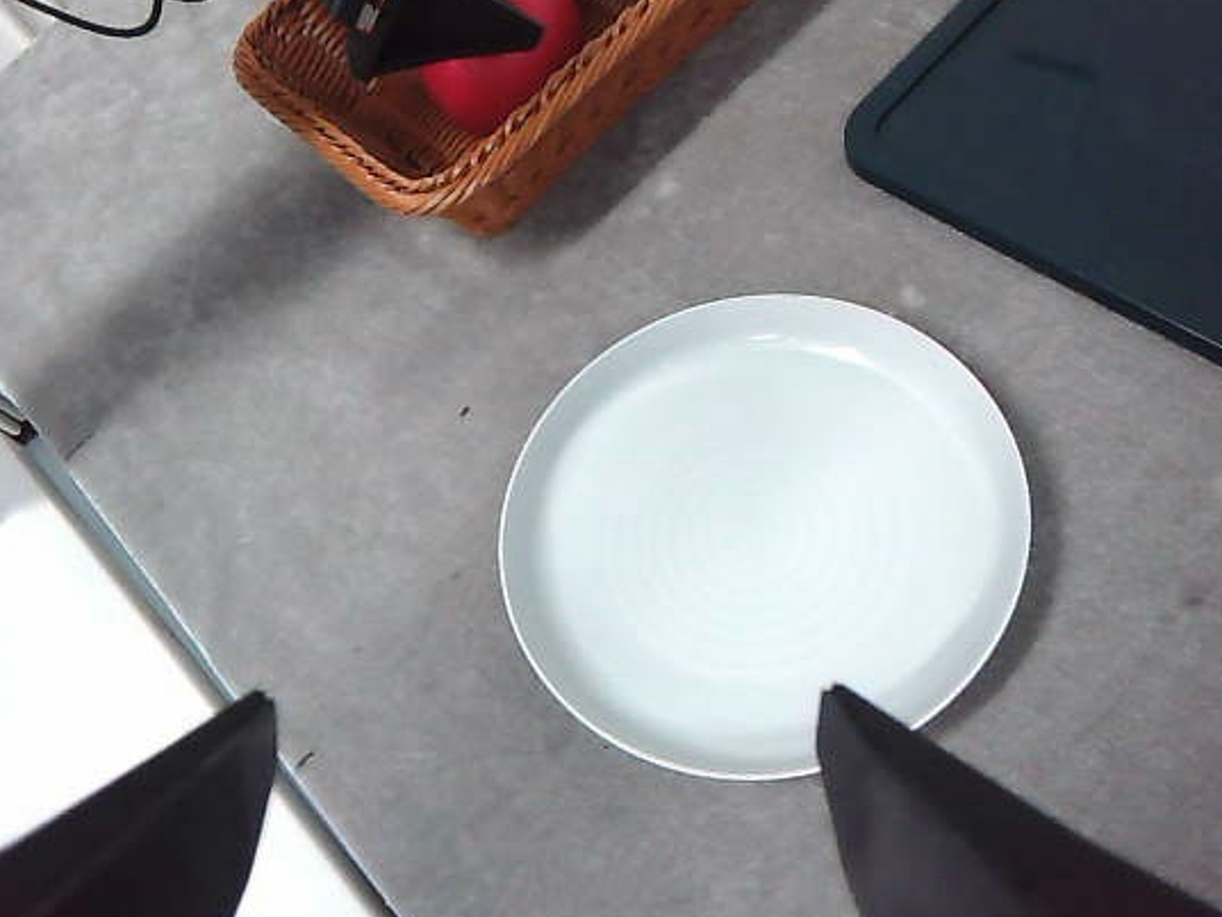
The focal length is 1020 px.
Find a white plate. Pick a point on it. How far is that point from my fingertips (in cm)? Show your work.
Where the fingertips would meet: at (554, 721), depth ≈ 12.3 cm
White plate: at (768, 529), depth ≈ 37.7 cm
Ahead = object depth − fingertip depth = 37.7 − 12.3 = 25.4 cm
Right of the fingertips ≈ 8.1 cm
Down from the fingertips ≈ -1.0 cm
Distance = √(ahead² + right² + down²) = √(25.4² + 8.1² + (-1.0)²) = 26.7 cm
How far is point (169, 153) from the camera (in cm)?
60.8
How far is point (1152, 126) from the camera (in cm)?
39.3
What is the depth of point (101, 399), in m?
0.535
